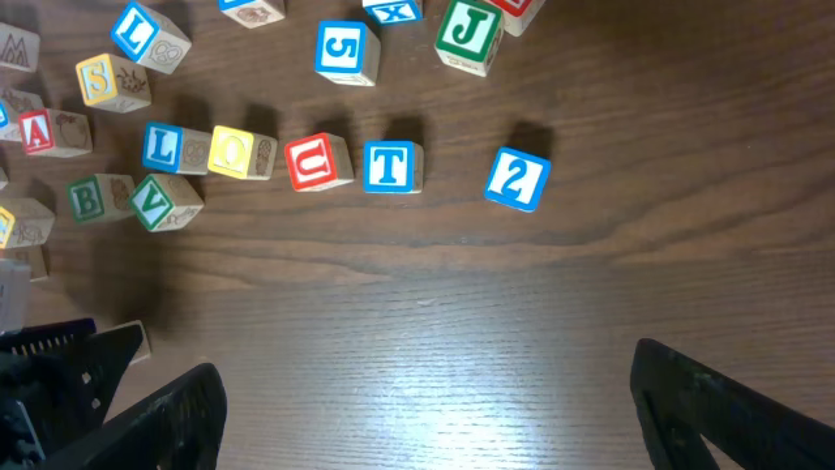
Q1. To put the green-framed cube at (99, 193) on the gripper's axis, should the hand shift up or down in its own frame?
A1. down

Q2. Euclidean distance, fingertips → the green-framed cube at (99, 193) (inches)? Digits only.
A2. 12.2

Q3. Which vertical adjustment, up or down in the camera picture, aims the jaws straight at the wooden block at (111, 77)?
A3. up

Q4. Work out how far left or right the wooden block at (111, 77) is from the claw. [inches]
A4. left: 8.2

